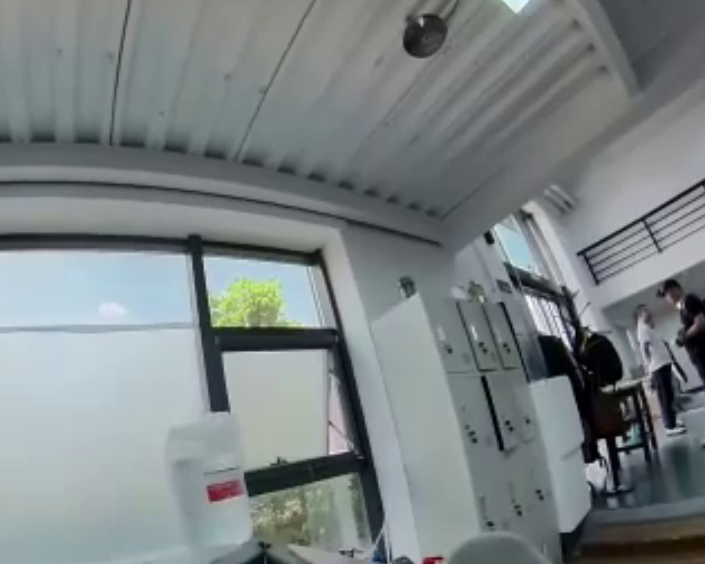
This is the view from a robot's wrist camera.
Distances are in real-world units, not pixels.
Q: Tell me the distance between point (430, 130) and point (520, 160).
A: 83.1 centimeters.
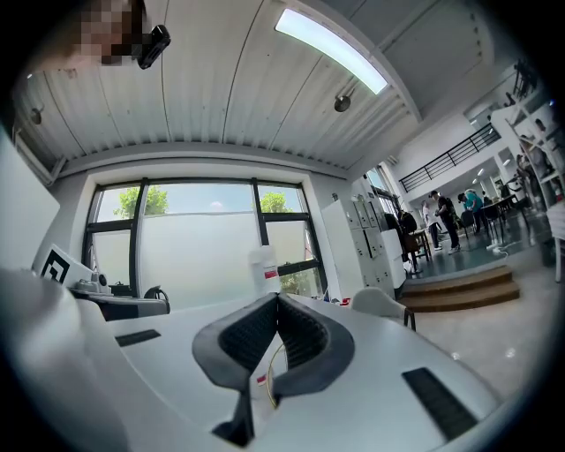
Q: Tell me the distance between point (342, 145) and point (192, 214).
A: 263.5 centimeters.
